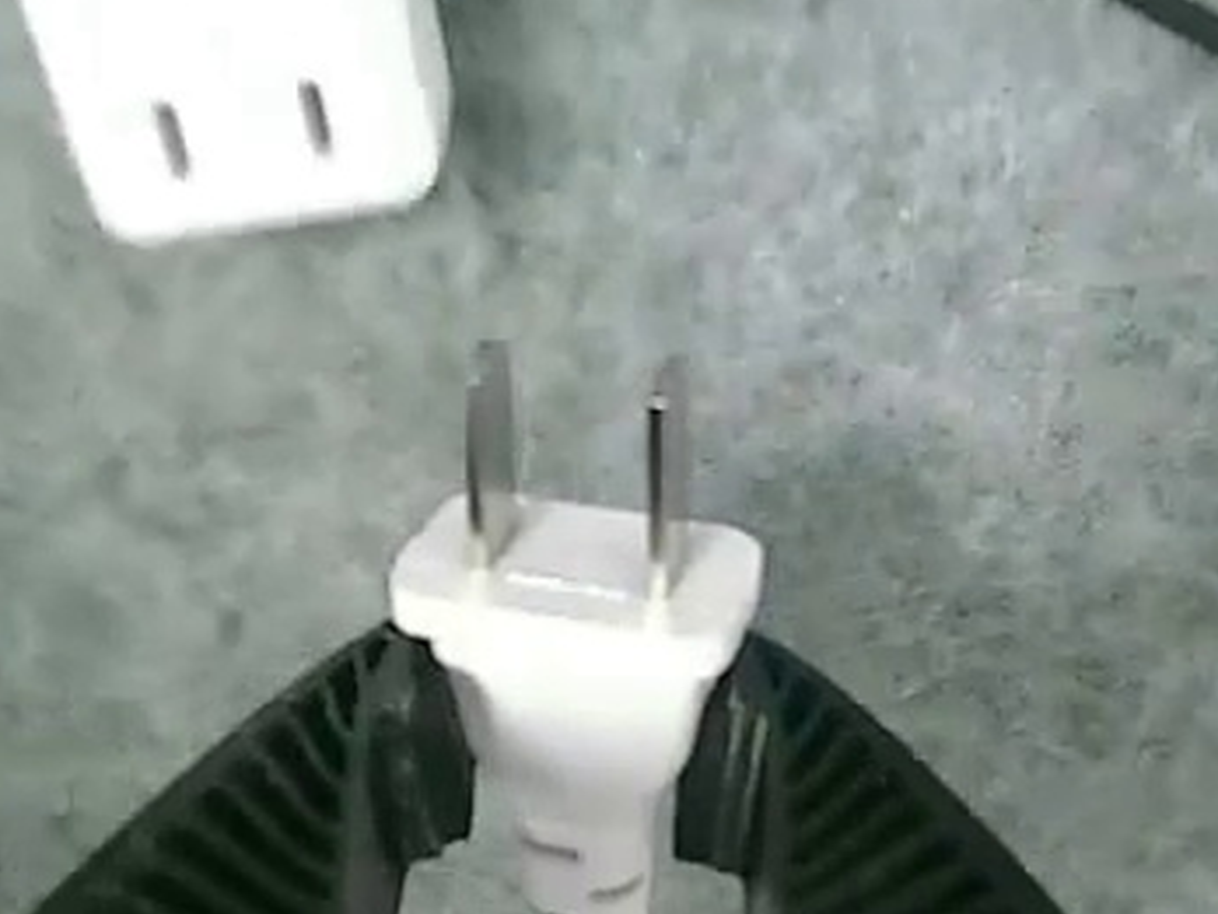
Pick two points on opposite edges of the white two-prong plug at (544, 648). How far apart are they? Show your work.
True size ~ 2.5 cm
Edges: (394, 600), (704, 700)
Size in pixels = sqrt((704 - 394)**2 + (700 - 600)**2) = 326 px
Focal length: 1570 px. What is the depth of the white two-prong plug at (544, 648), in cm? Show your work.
Distance from the camera = focal length * true size / size in pixels = 1570 * 2.5 / 326 = 12.0 cm
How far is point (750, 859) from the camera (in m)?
0.109
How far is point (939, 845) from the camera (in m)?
0.102
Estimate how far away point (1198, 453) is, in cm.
16.8
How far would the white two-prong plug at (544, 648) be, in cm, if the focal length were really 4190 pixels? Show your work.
Distance from the camera = focal length * true size / size in pixels = 4190 * 2.5 / 326 = 32.1 cm
